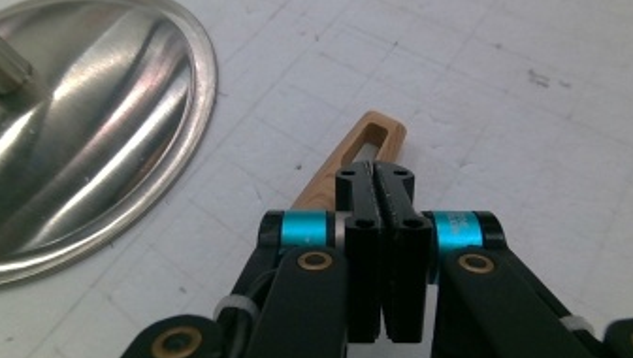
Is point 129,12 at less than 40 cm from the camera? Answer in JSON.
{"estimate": true}
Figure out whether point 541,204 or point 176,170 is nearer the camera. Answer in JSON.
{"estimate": "point 541,204"}
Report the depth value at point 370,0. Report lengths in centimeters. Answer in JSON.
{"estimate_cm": 18.2}
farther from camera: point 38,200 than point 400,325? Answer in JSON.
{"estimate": true}
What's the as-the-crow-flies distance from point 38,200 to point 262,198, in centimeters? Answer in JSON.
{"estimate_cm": 7.7}
